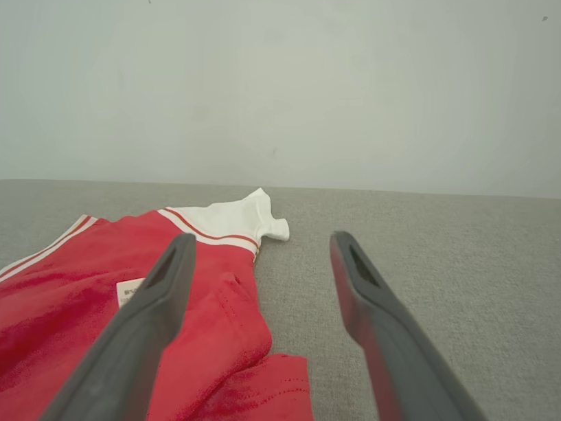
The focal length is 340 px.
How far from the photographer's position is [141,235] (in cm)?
32.6

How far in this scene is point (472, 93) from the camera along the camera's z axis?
51.3 centimetres

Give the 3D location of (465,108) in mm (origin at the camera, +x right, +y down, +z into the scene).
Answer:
(281, -154, 522)

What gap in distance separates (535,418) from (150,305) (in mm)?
218

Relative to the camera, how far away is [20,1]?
57.4 cm

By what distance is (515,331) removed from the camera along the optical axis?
22.6 cm

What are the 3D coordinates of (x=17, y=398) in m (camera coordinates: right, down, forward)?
(-0.152, 0.108, 0.179)

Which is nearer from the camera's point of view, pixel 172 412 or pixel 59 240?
pixel 172 412

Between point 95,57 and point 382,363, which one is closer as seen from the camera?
point 382,363

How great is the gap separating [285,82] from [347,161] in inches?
6.54

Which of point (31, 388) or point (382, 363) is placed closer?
point (382, 363)

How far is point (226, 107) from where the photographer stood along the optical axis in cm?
58.8

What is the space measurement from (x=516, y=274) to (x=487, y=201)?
0.531ft

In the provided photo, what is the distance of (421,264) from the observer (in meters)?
0.294

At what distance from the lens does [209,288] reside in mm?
238

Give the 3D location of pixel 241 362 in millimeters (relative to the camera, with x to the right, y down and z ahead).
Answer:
(-22, 86, 184)

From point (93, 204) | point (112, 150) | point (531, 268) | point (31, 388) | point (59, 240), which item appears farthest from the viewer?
point (112, 150)

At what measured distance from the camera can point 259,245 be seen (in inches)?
12.14

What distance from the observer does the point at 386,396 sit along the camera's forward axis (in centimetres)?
6.6

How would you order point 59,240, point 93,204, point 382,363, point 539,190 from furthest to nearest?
1. point 539,190
2. point 93,204
3. point 59,240
4. point 382,363

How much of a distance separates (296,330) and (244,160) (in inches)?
17.11

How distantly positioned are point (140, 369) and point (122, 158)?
674 mm

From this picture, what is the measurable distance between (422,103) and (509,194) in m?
0.214
